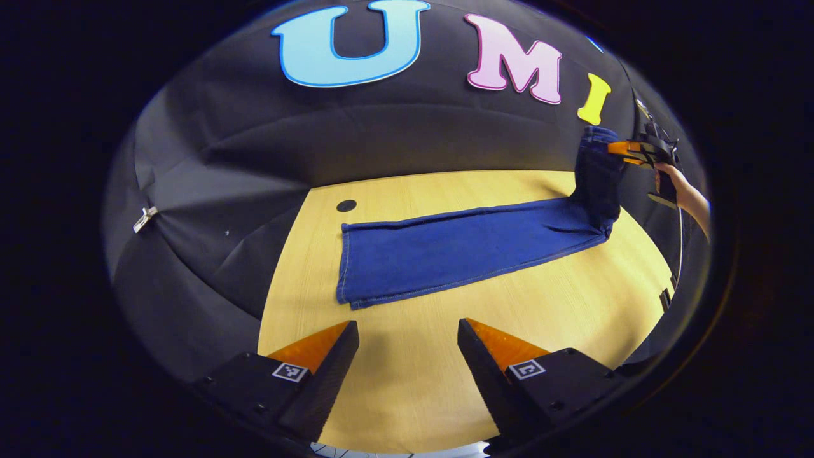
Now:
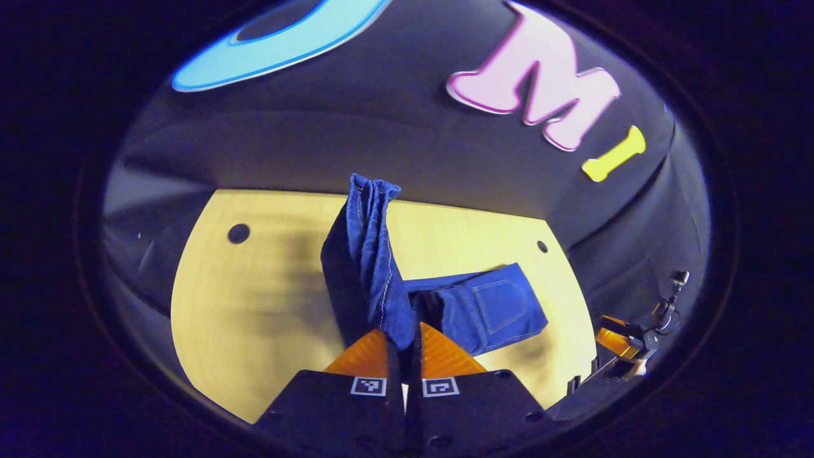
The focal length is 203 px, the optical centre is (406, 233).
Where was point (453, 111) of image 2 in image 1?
[477, 93]
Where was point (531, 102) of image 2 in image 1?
[513, 78]
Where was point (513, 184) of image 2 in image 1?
[535, 138]
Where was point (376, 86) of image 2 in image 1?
[432, 87]
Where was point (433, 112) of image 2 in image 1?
[466, 97]
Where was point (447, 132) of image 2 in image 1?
[478, 108]
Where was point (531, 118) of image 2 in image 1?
[519, 88]
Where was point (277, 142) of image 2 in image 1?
[375, 128]
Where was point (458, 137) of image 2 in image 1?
[485, 110]
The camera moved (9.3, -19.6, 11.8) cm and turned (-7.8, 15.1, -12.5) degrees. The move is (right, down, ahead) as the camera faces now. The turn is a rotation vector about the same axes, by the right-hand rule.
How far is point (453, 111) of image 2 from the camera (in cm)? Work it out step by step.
In image 1: (477, 93)
Lens distortion: too large to triangulate
Depth ≈ 23.1 cm
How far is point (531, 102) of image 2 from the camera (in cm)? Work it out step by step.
In image 1: (513, 78)
Lens distortion: too large to triangulate
Depth ≈ 19.9 cm
